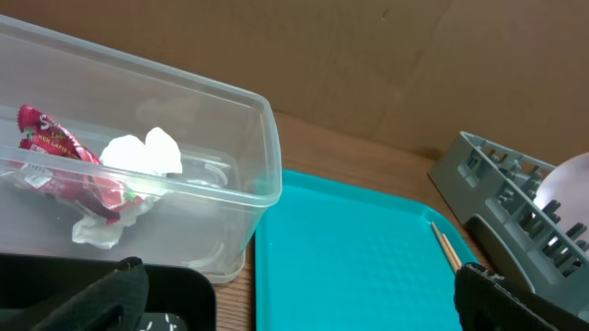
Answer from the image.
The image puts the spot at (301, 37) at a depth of 0.542 m.
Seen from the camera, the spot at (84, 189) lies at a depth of 0.201 m.
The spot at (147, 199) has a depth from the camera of 0.210 m.
